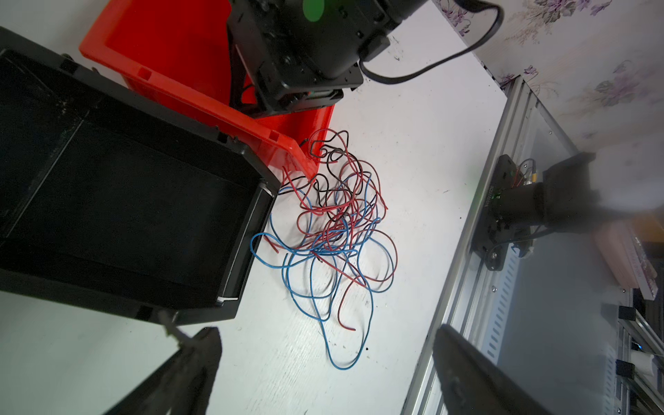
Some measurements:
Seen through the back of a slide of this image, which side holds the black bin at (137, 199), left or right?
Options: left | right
right
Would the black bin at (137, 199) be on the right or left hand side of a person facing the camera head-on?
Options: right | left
right
